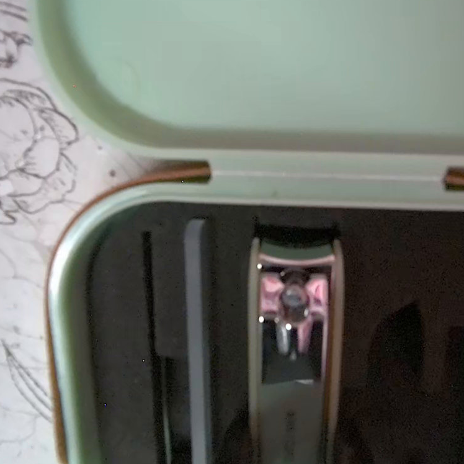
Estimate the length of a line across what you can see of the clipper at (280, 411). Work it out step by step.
Real size: about 1.9 cm
Edges: (249, 411), (337, 411)
Size in pixels = 337 - 249 = 88 px
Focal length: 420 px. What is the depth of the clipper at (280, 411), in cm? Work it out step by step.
Distance = focal length * real size / size in pixels = 420 * 1.9 / 88 = 9.1 cm
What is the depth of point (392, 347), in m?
0.091
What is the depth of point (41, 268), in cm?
10.2
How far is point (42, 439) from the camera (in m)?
0.112
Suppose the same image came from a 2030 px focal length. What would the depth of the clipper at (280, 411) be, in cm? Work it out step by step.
Distance = focal length * real size / size in pixels = 2030 * 1.9 / 88 = 43.8 cm
